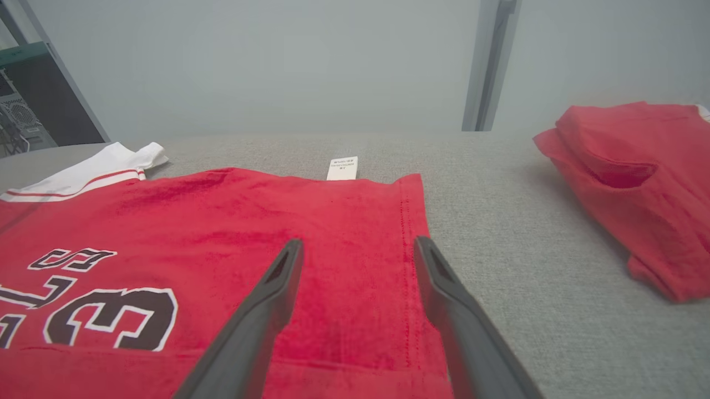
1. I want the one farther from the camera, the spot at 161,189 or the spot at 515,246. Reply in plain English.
The spot at 161,189.
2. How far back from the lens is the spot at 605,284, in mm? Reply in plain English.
About 153 millimeters from the camera.
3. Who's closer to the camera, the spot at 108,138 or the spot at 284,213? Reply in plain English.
That would be the spot at 284,213.
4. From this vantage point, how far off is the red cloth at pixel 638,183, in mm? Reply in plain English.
Its depth is about 160 millimeters.
